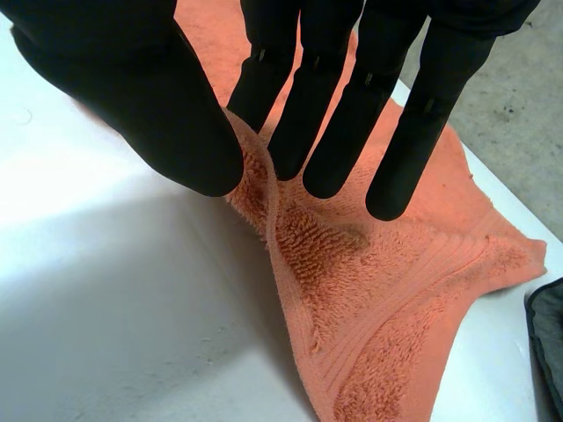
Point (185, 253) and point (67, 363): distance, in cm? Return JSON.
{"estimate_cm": 5}
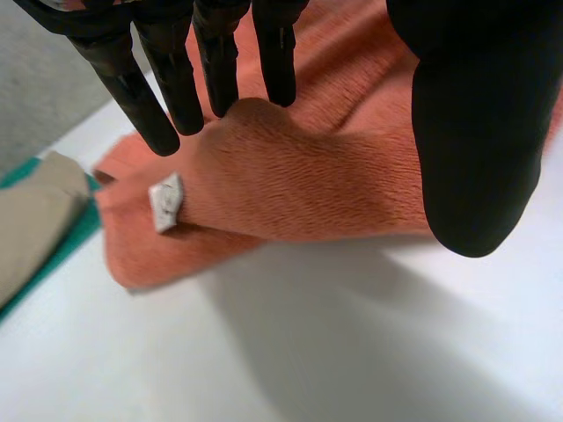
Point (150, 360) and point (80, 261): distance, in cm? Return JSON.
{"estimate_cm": 12}
